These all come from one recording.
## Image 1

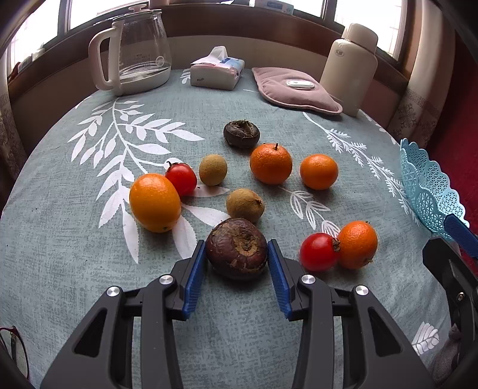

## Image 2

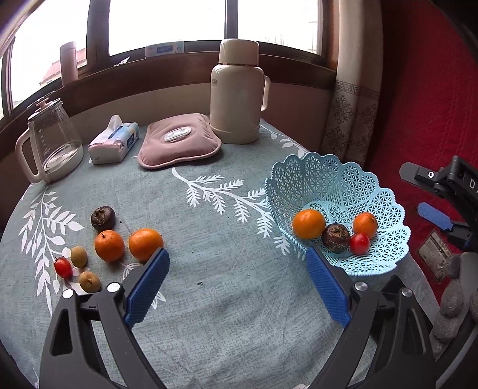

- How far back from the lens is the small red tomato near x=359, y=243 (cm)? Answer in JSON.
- {"answer_cm": 18.8}
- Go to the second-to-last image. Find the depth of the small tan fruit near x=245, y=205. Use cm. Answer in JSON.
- {"answer_cm": 13.1}
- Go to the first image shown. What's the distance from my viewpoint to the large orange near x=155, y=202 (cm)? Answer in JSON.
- {"answer_cm": 11.2}
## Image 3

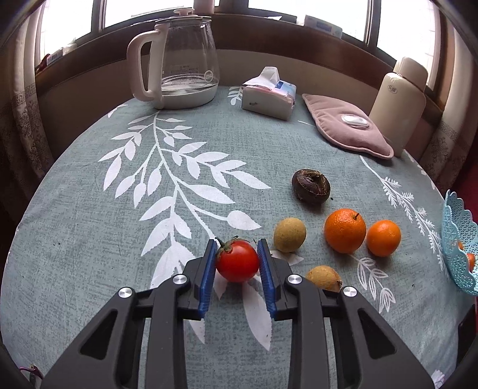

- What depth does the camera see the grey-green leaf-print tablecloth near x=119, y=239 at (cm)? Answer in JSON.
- {"answer_cm": 12.8}
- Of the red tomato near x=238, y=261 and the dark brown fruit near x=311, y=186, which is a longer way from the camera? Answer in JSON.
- {"answer": "dark brown fruit"}
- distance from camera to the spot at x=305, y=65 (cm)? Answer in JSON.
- {"answer_cm": 41.1}
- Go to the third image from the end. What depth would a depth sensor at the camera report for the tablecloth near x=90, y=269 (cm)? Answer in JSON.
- {"answer_cm": 9.7}
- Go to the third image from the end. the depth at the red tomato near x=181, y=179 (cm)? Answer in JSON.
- {"answer_cm": 14.2}
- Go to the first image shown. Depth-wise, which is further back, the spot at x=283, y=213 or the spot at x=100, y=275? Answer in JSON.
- {"answer": "spot at x=283, y=213"}
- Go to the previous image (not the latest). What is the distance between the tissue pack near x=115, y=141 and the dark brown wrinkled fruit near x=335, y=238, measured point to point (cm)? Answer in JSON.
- {"answer_cm": 44.0}
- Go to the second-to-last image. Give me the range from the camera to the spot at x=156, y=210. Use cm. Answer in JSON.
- {"answer_cm": 24.8}
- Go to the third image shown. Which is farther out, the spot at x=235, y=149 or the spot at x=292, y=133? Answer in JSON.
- {"answer": "spot at x=292, y=133"}
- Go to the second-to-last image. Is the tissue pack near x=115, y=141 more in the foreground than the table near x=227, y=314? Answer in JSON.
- {"answer": false}
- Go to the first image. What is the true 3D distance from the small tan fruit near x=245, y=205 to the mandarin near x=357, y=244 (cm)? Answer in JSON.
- {"answer_cm": 8.8}
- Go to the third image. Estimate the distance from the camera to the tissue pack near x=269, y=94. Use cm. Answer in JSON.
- {"answer_cm": 28.3}
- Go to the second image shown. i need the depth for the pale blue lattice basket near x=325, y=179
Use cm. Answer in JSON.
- {"answer_cm": 28.6}
